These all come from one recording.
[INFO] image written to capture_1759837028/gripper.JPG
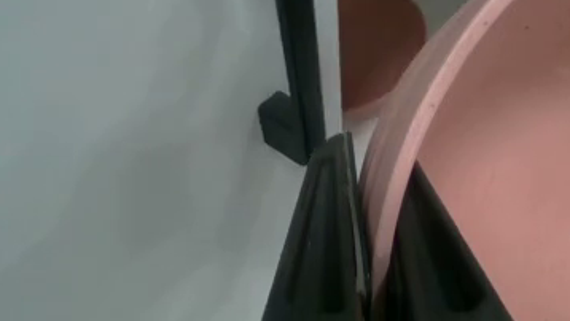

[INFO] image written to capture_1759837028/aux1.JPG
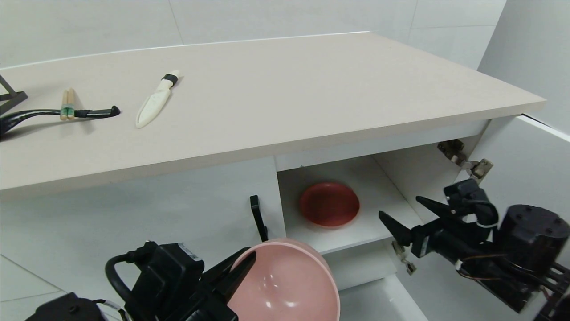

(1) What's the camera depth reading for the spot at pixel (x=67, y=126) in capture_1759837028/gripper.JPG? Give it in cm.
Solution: Roughly 12.7 centimeters.
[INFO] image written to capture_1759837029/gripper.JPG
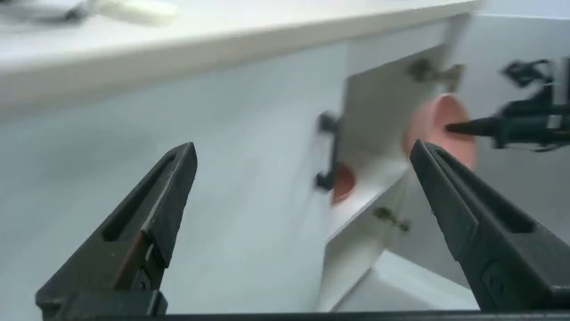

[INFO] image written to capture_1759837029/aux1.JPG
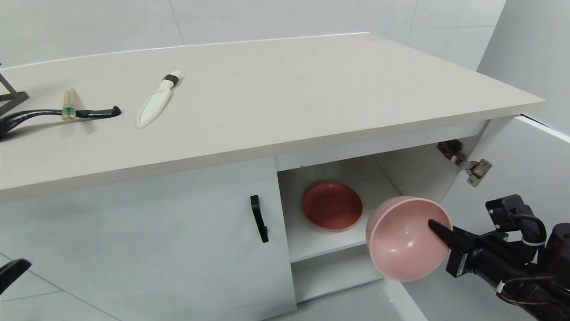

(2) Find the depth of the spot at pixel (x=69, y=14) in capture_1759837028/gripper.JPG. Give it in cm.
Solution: Depth: 11.2 centimeters.
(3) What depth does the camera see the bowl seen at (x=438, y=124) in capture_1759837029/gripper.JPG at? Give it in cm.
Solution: About 50.0 centimeters from the camera.
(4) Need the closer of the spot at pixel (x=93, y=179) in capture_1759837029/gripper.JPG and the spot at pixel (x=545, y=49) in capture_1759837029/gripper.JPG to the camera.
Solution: The spot at pixel (x=93, y=179) in capture_1759837029/gripper.JPG, by the look of it.
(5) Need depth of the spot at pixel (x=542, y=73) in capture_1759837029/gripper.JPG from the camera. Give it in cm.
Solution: Roughly 42.2 centimeters from the viewpoint.
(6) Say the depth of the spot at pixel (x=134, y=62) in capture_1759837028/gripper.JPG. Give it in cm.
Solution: About 13.2 centimeters.
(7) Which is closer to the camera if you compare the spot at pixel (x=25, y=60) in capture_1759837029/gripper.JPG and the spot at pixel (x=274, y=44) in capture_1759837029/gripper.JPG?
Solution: I'd say the spot at pixel (x=25, y=60) in capture_1759837029/gripper.JPG.
